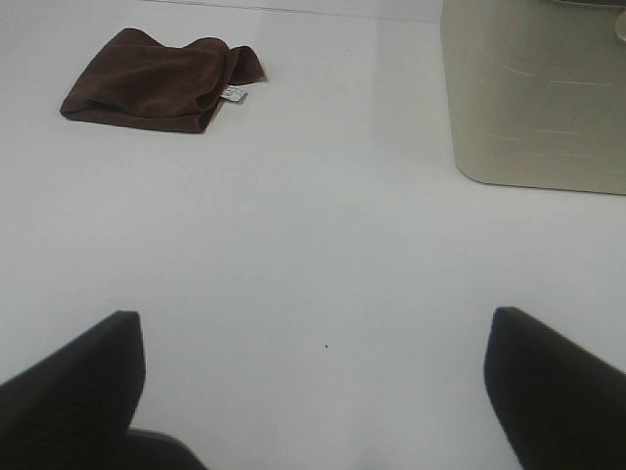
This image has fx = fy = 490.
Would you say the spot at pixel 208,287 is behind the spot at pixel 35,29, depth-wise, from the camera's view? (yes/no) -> no
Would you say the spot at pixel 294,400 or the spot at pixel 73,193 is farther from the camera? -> the spot at pixel 73,193
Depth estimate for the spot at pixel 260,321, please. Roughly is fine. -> roughly 0.39 metres
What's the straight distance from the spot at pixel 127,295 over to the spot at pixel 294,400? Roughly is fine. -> roughly 0.17 metres
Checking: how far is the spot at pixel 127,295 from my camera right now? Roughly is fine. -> roughly 0.41 metres
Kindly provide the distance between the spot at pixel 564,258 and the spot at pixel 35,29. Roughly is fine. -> roughly 0.70 metres
